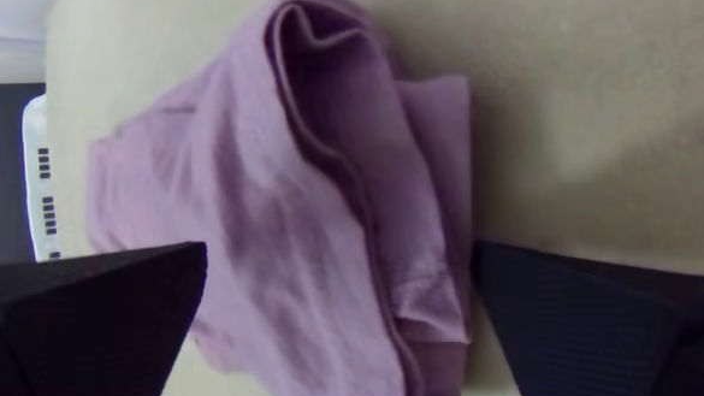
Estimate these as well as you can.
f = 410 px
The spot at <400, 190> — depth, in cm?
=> About 10.0 centimetres.
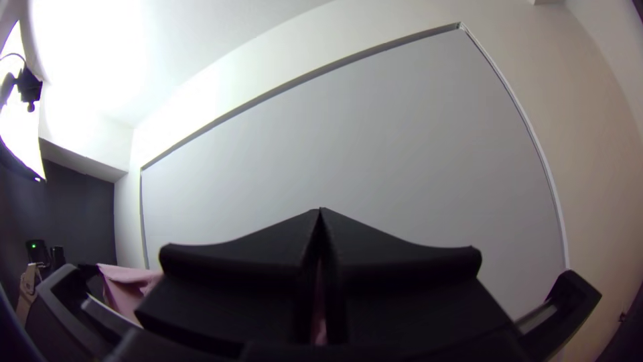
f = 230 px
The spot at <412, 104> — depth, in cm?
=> About 63.8 centimetres.
